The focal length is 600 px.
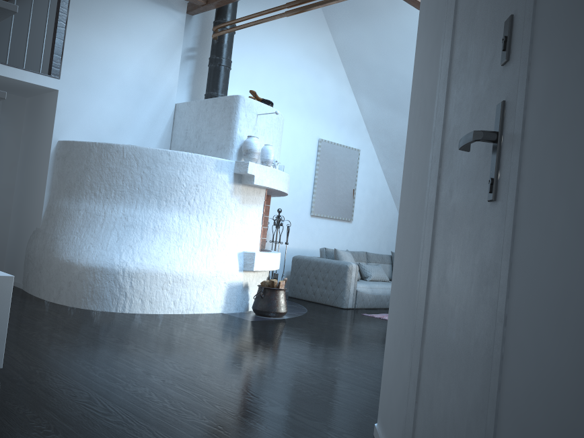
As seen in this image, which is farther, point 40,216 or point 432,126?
point 40,216

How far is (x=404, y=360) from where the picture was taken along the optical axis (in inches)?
88.4

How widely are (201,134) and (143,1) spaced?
169cm

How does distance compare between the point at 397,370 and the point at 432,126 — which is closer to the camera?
the point at 432,126

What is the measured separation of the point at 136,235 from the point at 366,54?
4992 millimetres

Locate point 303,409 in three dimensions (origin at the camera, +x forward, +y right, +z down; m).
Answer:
(3.04, 0.06, 0.96)

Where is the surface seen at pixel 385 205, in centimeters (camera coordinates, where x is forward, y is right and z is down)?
(1042, 164, -24)

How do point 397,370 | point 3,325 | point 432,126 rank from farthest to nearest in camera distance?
point 3,325, point 397,370, point 432,126

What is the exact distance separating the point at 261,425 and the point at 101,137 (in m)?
4.68

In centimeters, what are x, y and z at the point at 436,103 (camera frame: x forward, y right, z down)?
(210, 51, -41)

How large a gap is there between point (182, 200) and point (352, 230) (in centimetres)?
439

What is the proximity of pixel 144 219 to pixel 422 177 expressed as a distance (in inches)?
159

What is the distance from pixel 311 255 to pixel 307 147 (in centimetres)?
165

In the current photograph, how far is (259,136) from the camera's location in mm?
6608

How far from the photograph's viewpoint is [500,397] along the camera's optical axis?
3.67 ft

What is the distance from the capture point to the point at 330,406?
315 cm

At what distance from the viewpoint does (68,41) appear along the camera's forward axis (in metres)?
6.23

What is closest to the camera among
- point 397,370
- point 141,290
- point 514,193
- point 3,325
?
point 514,193

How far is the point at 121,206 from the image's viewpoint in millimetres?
5861

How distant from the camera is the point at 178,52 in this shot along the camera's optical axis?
7.16 m

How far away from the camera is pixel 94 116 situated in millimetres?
6475

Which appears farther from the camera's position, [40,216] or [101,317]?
[40,216]

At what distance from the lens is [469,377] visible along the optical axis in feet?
4.43
